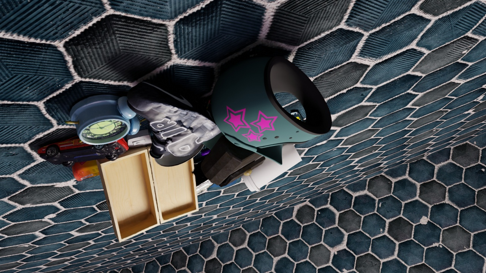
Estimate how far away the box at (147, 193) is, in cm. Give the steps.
Edges: (105, 200), (194, 176)
Actual size parallel to the image plane ≈ 25.7 cm
Size in the image = √((194 - 105)² + (200 - 176)²) = 92 px
Focal length ≈ 350 px
Distance = focal length × actual size / size in the image = 350 × 25.7 / 92 = 97.8 cm
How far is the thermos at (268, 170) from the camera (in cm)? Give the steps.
Edges: (245, 185), (296, 149)
Actual size parallel to the image plane ≈ 23.2 cm
Size in the image = √((296 - 245)² + (185 - 149)²) = 62 px
Distance = focal length × actual size / size in the image = 350 × 23.2 / 62 = 131.0 cm
